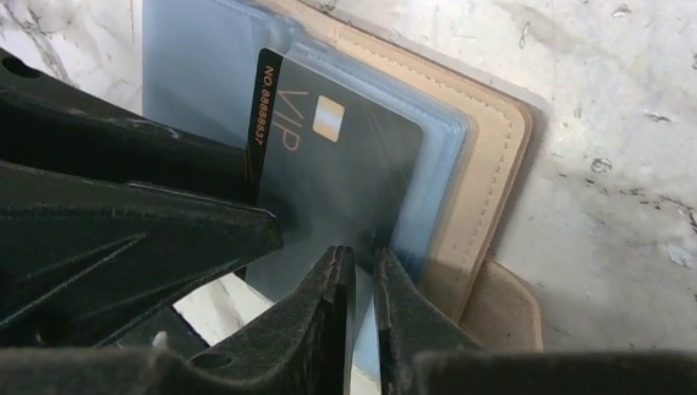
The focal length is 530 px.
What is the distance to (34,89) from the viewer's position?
0.153 metres

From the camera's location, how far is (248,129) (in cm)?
16.6

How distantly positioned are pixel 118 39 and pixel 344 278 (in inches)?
7.03

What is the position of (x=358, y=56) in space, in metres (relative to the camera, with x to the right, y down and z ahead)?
(0.003, -0.037, 0.141)

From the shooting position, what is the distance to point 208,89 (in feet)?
0.590

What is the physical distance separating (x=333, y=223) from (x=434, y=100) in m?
0.049

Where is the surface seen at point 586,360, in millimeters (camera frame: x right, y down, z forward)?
(15, 10, 32)

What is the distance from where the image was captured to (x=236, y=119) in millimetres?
174

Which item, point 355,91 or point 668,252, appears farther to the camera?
point 355,91

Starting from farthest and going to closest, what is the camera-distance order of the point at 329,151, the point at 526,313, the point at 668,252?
the point at 329,151 → the point at 526,313 → the point at 668,252

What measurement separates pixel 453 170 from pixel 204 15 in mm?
99

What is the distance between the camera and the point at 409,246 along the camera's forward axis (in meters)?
0.140

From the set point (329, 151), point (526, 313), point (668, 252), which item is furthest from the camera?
point (329, 151)

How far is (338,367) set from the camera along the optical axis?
110 millimetres

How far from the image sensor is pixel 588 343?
0.119m

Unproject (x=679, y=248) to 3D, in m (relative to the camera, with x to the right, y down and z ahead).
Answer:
(0.065, 0.010, 0.100)

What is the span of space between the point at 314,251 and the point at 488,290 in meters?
0.056

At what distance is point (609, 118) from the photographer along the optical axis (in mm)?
103

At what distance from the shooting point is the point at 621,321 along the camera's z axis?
0.112 m

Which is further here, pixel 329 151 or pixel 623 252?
pixel 329 151

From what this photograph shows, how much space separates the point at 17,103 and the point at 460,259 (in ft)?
0.412

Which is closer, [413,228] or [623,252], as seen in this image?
[623,252]

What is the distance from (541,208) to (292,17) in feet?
0.296
